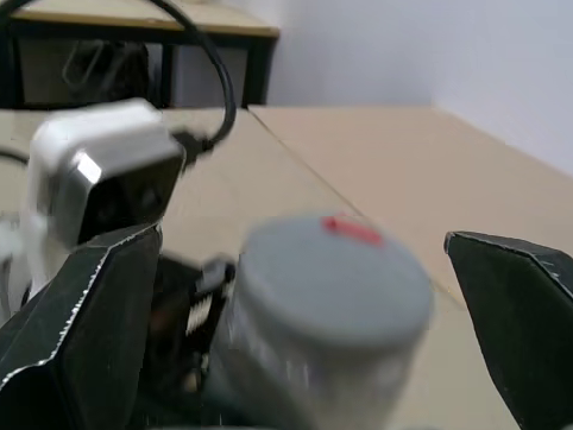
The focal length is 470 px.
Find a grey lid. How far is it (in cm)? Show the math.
Pixel: (333, 286)
Opposite edges: (238, 273), (430, 288)
Span in the image = sqrt((430 - 238)^2 + (288 - 273)^2) = 193 px
Actual span ≈ 4.7 cm
Depth = focal length * actual span / span in the image = 470 * 4.7 / 193 = 11.4 cm
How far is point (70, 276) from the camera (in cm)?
6.9
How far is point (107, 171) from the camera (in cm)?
13.8
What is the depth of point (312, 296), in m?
0.10
